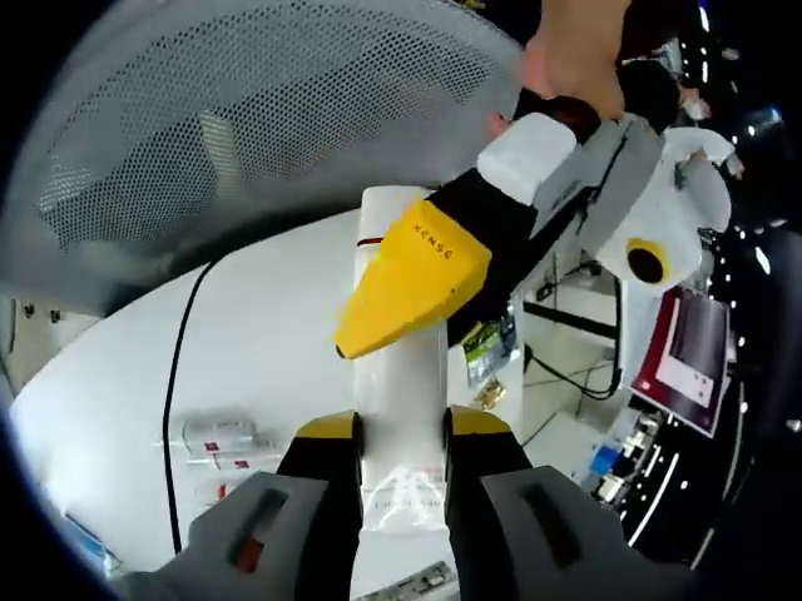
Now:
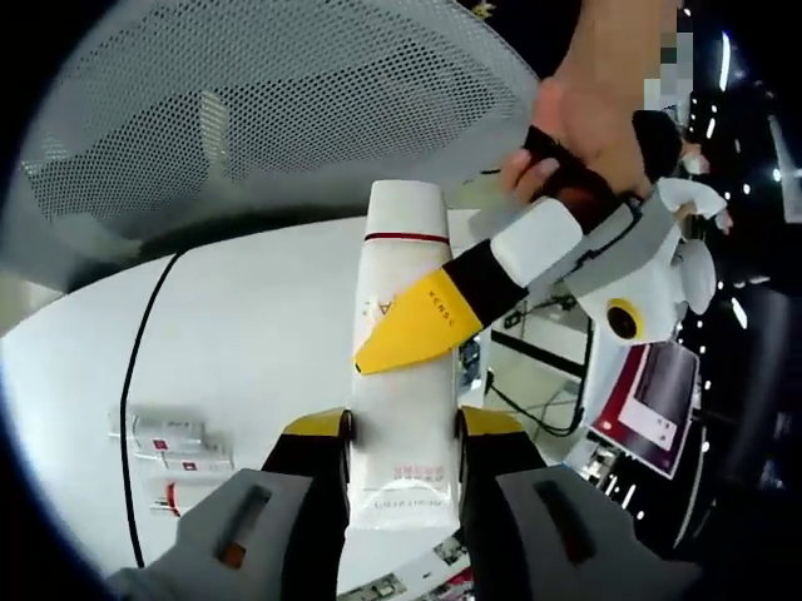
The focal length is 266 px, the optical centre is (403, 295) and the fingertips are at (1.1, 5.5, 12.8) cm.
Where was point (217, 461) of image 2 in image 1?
[269, 455]
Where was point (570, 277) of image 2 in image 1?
[585, 229]
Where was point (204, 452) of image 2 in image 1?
[256, 449]
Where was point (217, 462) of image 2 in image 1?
[269, 457]
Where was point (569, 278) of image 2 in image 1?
[584, 232]
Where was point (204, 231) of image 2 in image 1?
[226, 240]
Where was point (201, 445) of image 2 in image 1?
[252, 442]
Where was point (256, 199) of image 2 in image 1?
[269, 203]
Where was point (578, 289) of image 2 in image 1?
[596, 240]
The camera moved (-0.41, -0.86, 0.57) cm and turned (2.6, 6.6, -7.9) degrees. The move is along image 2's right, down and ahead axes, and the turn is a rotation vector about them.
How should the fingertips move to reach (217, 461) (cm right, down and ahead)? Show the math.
Same point in image 1: (269, 455)
Lens distortion: too large to triangulate
Depth by eye: about 17.8 cm
Right of the camera: about -18.7 cm
Down from the camera: about 16.7 cm
From the fingertips = (right, down, depth) - fingertips = (-18.7, 16.7, 17.8) - (1.1, 5.5, 12.8) = (-19.8, 11.2, 5.0) cm
Between the fingers? no
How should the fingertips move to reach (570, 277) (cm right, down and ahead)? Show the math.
Same point in image 1: (585, 229)
Lens distortion: too large to triangulate
Depth by eye: about 13.4 cm
Right of the camera: about 9.8 cm
Down from the camera: about -1.1 cm
From the fingertips = (right, down, depth) - fingertips = (9.8, -1.1, 13.4) - (1.1, 5.5, 12.8) = (8.7, -6.6, 0.6) cm
Between the fingers? no
